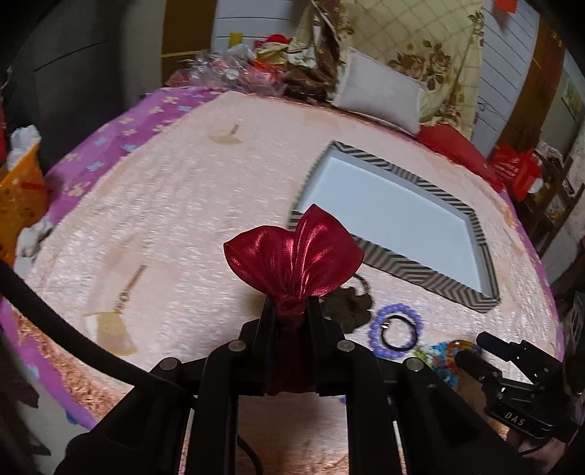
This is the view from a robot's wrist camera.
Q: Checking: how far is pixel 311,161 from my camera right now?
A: ~38.3 centimeters
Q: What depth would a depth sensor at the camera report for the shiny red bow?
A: ~11.5 centimeters
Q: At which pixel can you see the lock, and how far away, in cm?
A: lock not found
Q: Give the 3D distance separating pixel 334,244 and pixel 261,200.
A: ~19.3 centimeters
